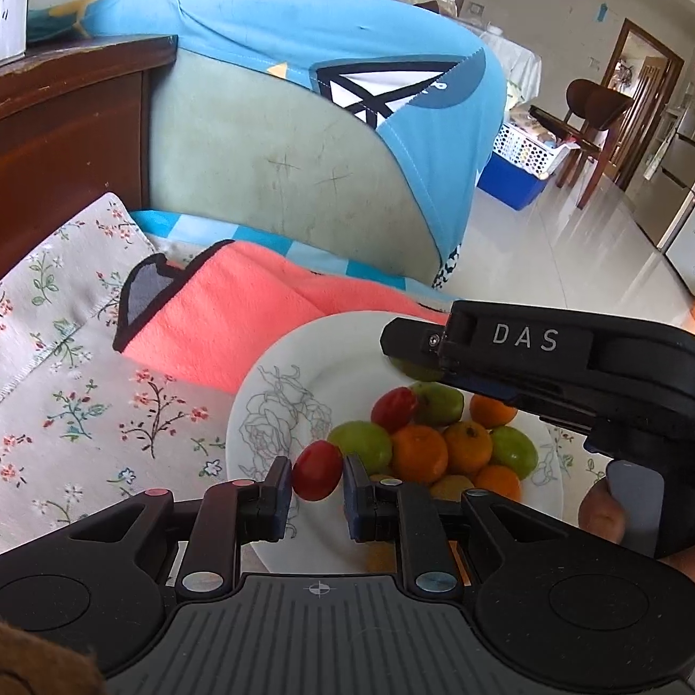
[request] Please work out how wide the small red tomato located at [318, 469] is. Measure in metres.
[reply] 0.017 meters.
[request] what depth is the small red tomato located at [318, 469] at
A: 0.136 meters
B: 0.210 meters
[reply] A
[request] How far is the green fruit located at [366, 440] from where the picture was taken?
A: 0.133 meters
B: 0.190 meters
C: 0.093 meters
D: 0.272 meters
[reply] B
